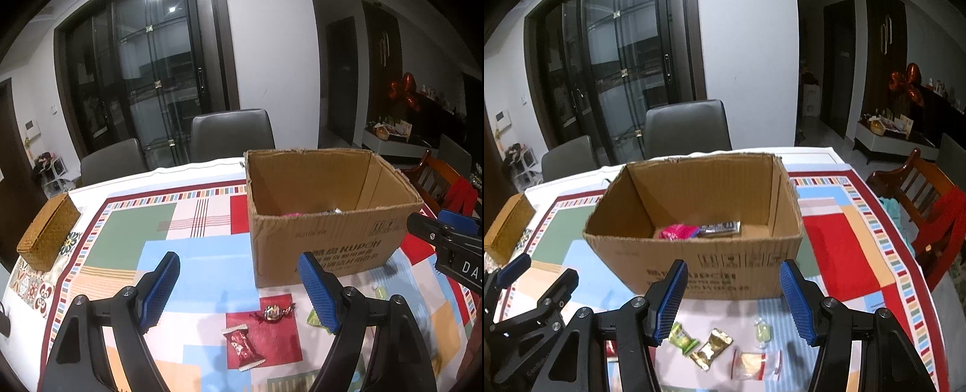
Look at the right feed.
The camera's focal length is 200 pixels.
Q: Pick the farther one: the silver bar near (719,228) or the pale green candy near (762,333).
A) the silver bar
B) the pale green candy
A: A) the silver bar
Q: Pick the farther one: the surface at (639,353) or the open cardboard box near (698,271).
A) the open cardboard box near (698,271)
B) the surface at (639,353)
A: A) the open cardboard box near (698,271)
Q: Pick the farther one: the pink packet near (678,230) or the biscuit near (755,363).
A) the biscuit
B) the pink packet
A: B) the pink packet
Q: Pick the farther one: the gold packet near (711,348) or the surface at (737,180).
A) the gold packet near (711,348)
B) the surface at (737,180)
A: B) the surface at (737,180)
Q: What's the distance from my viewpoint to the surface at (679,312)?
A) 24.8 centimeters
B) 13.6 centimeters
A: A) 24.8 centimeters
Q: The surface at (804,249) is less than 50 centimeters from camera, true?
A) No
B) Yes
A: B) Yes
